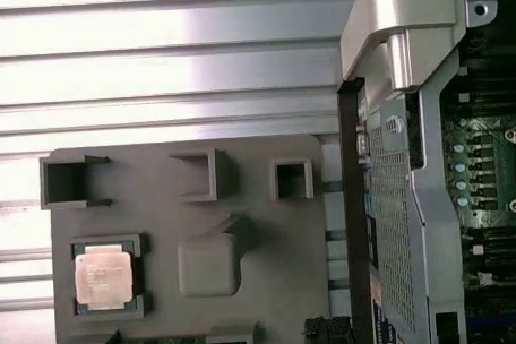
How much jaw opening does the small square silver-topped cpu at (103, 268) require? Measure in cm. 4.3
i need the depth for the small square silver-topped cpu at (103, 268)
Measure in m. 0.342
